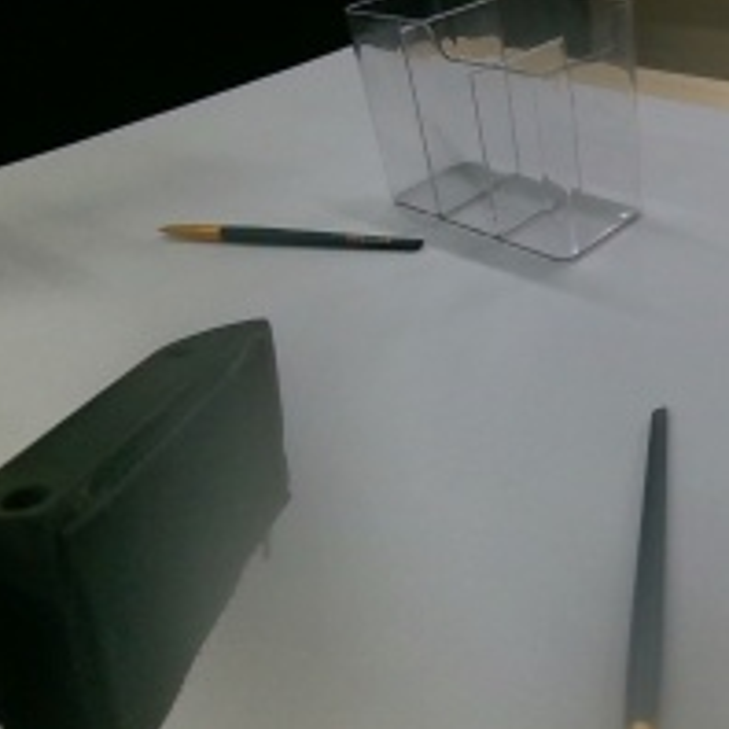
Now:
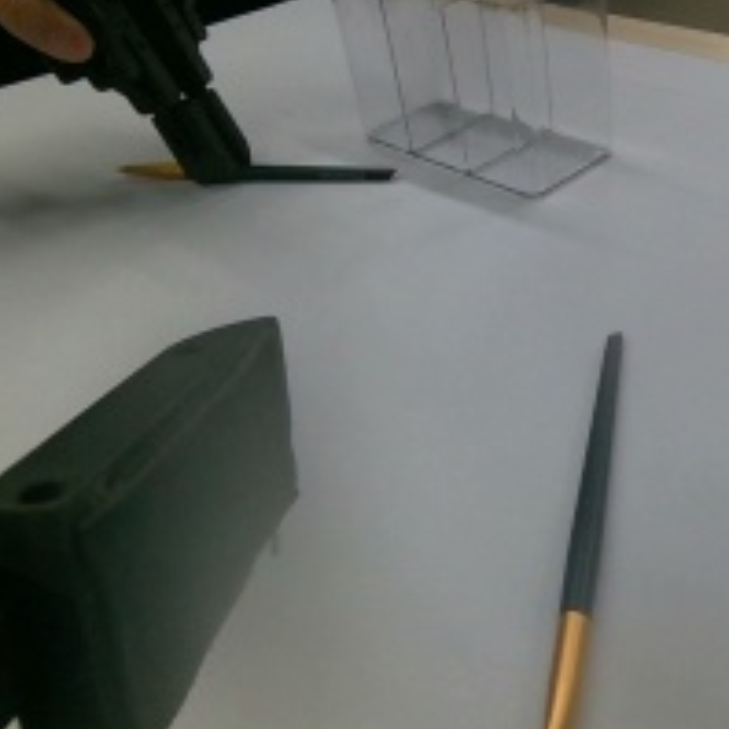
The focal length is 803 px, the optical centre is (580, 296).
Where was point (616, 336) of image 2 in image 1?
[662, 411]
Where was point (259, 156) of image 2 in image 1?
[286, 221]
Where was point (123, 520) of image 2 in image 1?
on the gripper
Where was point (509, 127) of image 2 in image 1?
[538, 188]
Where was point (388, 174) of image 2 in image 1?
[417, 244]
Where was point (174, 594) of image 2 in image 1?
on the gripper
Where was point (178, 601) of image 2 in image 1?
on the gripper
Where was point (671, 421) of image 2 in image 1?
[719, 496]
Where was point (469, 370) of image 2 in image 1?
[508, 443]
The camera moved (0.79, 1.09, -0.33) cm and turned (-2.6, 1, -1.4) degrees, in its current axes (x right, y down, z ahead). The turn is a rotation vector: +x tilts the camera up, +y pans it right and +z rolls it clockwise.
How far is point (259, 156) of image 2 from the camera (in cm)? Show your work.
In image 1: (286, 221)
Lens distortion: small
Without the rotation = (286, 221) rotated by (2.6, -1, 1.4) degrees = (271, 176)
Parallax in y = 176 − 156 = 20 px
Pixels from centre = 176 − 296 = -120 px
Depth = (focal length × move down − pixels from centre × move ahead) ÷ parallax = (803 × 1.09 − (-120) × (-0.33)) ÷ 20 = (875.27 − 39.6) ÷ 20 = 835.67 ÷ 20 = 41.8 cm
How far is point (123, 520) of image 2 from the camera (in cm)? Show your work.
In image 1: it moves with the camera, so can't triangulate
Depth by eye ≈ 6.0 cm
